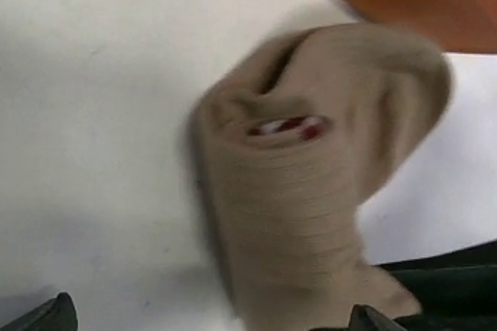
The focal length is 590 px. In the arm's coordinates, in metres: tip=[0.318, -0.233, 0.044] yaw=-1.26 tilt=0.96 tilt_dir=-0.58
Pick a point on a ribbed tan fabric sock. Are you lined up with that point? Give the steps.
Ribbed tan fabric sock: at (285, 192)
Spot straight below the gripper: (126, 278)
Error right in the image ≈ 0.027 m
Error up in the image ≈ 0.027 m
Image right, in the arm's axes = (cos(yaw), sin(yaw)) = (cos(-1.26), sin(-1.26)) = (0.306, -0.952)
Image up, in the arm's axes = (-sin(yaw), cos(yaw)) = (0.952, 0.306)
Move = error right × image right + error up × image up = 0.027 × (0.306, -0.952) + 0.027 × (0.952, 0.306) = (0.034, -0.017) m
New position = tip + move = (0.318, -0.233) + (0.034, -0.017) = (0.352, -0.250) m
Length of the move = √(0.034² + (-0.017)²) = 0.038 m
Lined up (within 0.02 m)? 0.038 ≥ 0.02, so no
